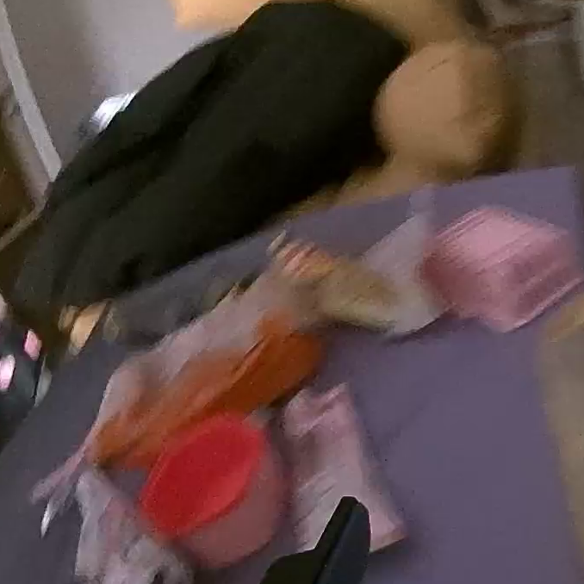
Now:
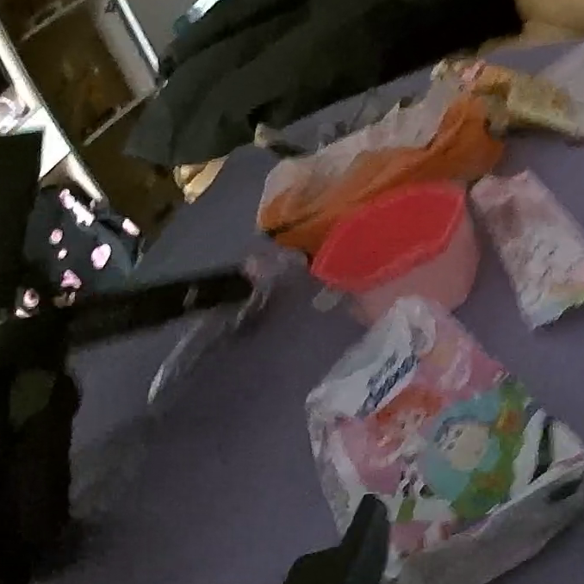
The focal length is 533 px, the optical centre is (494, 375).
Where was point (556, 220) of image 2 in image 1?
[350, 457]
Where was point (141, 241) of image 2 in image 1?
[43, 360]
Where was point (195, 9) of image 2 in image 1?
[97, 117]
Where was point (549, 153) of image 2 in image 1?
[367, 354]
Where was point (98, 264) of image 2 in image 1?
[2, 385]
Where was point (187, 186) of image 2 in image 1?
[72, 328]
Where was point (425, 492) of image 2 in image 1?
out of view
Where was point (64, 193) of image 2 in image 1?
out of view
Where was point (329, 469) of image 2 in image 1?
out of view
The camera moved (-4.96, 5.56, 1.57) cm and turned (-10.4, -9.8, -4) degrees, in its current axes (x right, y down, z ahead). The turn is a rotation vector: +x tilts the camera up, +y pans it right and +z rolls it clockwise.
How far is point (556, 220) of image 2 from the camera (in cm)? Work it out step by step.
Match in image 1: (350, 457)
Lens distortion: too large to triangulate
Depth ≈ 20.9 cm
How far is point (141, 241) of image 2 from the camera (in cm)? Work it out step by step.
Match in image 1: (43, 360)
Lens distortion: too large to triangulate
Depth ≈ 153.4 cm
